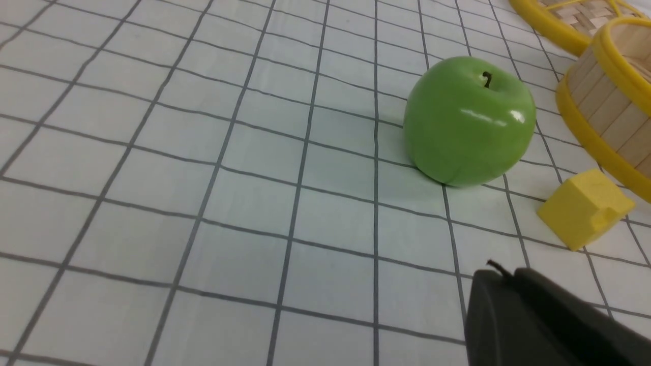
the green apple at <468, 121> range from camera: 10.4 in
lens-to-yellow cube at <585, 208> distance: 11.3 in
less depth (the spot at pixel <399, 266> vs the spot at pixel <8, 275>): the spot at pixel <8, 275>
